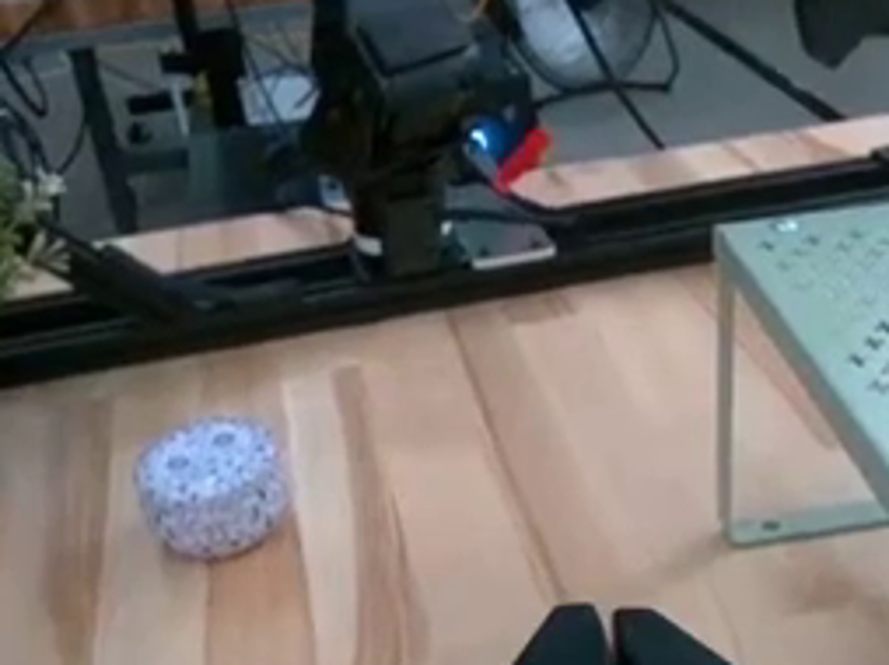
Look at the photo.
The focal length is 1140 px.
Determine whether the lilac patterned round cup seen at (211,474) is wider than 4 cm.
Yes

